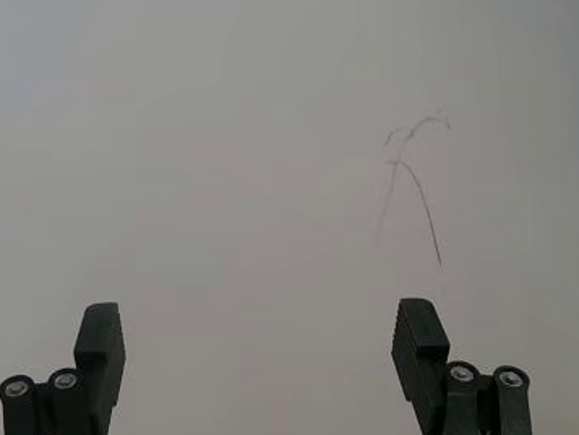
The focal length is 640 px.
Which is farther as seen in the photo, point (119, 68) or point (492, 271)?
point (492, 271)

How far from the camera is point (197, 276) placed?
1.538 feet

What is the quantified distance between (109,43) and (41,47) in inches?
2.06

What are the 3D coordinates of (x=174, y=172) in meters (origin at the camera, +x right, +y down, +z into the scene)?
(-0.086, -0.033, 0.475)

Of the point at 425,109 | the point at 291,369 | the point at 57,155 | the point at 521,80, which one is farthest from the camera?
the point at 521,80

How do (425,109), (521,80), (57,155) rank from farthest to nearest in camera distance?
(521,80) > (425,109) > (57,155)

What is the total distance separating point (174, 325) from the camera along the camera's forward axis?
0.455m

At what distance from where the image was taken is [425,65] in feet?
2.226

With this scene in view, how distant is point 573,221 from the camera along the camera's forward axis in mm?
766

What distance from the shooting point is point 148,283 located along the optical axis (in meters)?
0.446

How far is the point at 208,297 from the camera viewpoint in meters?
0.472

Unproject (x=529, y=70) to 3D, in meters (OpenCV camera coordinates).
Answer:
(0.284, -0.174, 0.791)

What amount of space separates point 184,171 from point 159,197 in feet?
0.099

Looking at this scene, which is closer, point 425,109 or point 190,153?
point 190,153

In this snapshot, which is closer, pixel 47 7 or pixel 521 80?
pixel 47 7

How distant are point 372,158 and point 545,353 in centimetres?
28.8

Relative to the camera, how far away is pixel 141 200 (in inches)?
17.92

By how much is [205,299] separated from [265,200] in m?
0.098

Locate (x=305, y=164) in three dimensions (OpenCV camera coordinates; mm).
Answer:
(13, -44, 551)

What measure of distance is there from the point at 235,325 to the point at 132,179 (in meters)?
0.134

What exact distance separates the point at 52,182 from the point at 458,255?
39.4 cm

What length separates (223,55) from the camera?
1.732 ft

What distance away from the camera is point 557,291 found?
71.8 centimetres
